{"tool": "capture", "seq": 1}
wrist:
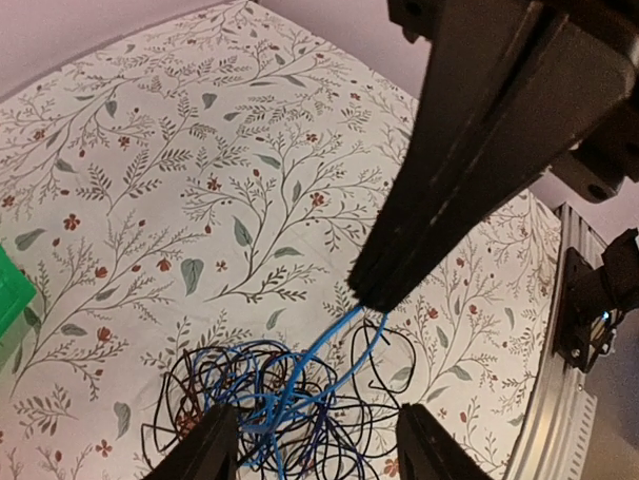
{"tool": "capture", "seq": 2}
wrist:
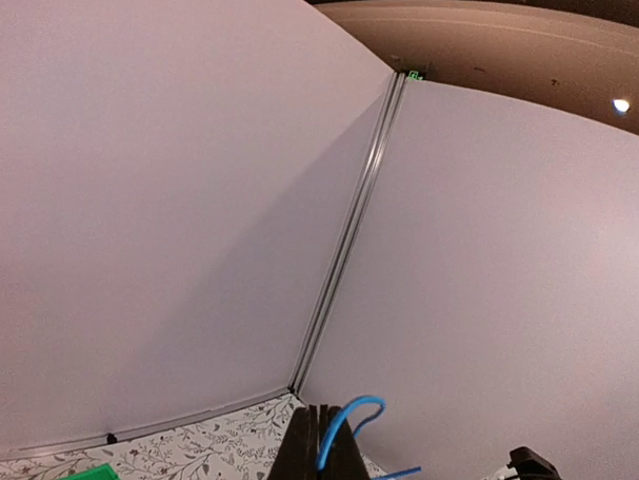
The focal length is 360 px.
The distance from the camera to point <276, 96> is 63.3 centimeters.
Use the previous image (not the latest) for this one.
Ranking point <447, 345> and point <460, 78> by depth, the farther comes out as point <447, 345>.
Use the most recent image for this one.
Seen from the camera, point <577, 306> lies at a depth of 57.8 centimeters.
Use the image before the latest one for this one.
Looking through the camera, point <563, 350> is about 36.2 centimeters away.
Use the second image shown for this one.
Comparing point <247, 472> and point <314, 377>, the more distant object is point <314, 377>.
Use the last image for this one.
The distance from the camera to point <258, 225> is 72.4 centimeters.
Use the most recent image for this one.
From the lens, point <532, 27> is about 175.5 centimeters away.
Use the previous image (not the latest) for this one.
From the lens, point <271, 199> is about 35.0 centimeters away.
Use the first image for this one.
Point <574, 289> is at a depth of 40.8 centimeters.
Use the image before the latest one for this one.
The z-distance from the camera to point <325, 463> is 24.2 centimeters.
